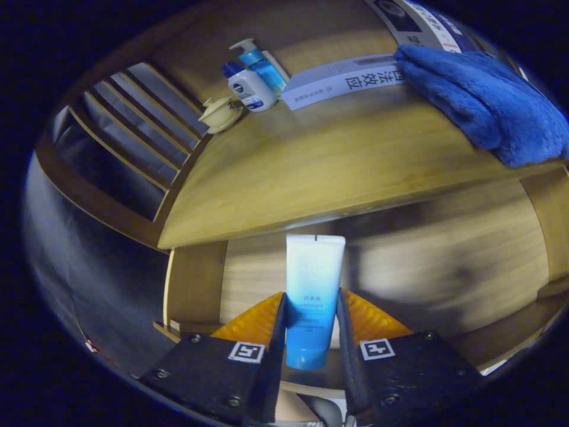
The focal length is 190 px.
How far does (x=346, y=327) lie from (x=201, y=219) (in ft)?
0.576

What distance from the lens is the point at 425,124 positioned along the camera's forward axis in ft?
0.358

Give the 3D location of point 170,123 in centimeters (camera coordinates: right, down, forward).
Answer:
(-23.3, -20.1, 29.2)

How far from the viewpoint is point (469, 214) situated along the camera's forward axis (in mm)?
144

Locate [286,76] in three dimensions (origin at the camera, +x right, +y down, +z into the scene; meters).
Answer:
(-0.010, -0.292, 0.274)

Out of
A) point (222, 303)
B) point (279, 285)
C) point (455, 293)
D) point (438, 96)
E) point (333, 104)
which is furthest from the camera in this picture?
point (222, 303)

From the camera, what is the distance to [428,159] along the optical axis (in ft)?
0.313

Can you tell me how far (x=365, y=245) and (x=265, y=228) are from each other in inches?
5.08

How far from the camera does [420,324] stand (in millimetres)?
131

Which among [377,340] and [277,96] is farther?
[277,96]

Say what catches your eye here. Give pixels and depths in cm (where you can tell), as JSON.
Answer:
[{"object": "blue pump bottle", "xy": [262, 65]}, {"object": "open wooden drawer", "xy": [432, 267], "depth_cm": 15.2}, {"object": "small cream lidded dish", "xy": [221, 112], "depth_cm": 30.4}, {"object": "white bottle", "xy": [251, 89], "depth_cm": 25.7}, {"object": "white-to-blue squeeze tube", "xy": [313, 296], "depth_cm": 11.7}, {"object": "white book", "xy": [344, 80], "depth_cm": 17.9}]

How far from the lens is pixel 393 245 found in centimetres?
18.8

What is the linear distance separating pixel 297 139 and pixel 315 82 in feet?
0.354

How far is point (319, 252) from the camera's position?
11.8 centimetres

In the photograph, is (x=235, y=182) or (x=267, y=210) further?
(x=235, y=182)

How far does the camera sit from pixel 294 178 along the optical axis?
0.490ft

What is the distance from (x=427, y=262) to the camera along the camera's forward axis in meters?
0.158

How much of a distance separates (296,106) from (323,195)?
0.604 ft
